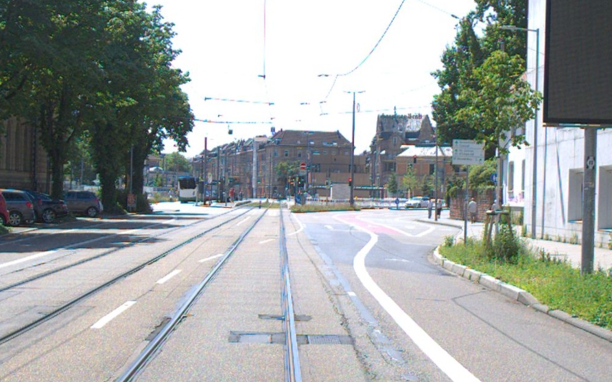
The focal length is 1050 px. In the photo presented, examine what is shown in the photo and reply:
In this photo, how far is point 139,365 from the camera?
9.52m

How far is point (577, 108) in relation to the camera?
18036 mm

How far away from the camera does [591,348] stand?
11844 millimetres

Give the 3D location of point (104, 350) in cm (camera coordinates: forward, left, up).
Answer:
(1038, 200, -151)

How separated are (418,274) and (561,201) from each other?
20.5 m

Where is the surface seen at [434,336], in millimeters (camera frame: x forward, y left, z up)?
(12203, -1500, -1617)

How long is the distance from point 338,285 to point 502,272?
13.7ft

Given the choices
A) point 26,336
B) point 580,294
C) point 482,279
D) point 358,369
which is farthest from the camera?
point 482,279

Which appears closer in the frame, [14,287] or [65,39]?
[14,287]

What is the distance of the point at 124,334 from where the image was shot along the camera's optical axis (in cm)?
1164

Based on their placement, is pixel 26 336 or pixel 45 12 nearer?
pixel 26 336

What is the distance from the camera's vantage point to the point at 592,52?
59.1 feet

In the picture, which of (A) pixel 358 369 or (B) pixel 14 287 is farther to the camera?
(B) pixel 14 287

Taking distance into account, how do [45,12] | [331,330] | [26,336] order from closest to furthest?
[26,336] → [331,330] → [45,12]

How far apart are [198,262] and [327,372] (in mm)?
14330

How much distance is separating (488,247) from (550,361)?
14280mm

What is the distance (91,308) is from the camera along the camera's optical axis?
46.3 ft

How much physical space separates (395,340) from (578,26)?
8511mm

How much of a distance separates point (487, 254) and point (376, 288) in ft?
23.9

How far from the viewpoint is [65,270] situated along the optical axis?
20.4 m

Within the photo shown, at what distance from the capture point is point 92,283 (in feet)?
58.8

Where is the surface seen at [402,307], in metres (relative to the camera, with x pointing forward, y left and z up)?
(15.32, -1.41, -1.63)

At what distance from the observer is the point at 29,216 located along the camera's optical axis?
145ft
